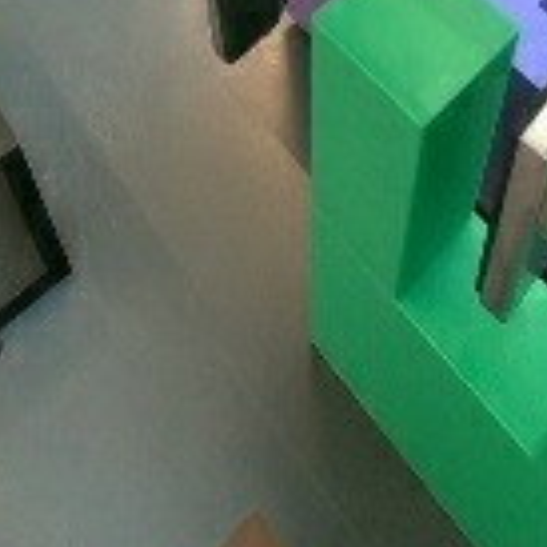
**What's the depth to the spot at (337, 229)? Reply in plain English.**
The distance between the lens and the spot at (337, 229) is 15.3 cm.

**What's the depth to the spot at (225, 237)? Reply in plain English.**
The distance between the lens and the spot at (225, 237) is 22.2 cm.

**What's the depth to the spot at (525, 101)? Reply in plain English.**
The distance between the lens and the spot at (525, 101) is 18.0 cm.

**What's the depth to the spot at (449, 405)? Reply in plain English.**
The distance between the lens and the spot at (449, 405) is 14.7 cm.

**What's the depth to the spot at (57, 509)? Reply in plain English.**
The distance between the lens and the spot at (57, 509) is 18.5 cm.

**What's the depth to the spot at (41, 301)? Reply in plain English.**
The distance between the lens and the spot at (41, 301) is 21.5 cm.

